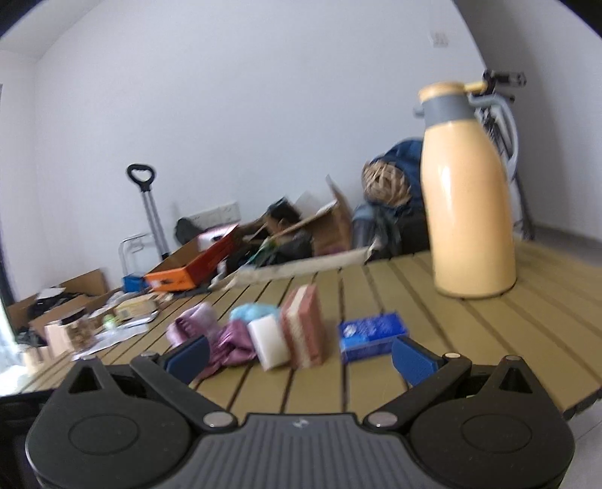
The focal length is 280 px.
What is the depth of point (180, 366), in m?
0.100
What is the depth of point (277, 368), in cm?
31.6
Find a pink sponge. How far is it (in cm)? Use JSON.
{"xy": [305, 327], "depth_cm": 29.7}
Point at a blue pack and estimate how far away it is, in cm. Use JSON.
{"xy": [371, 335], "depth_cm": 29.2}
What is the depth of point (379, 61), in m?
1.004
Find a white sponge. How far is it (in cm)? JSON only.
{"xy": [271, 344], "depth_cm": 30.0}
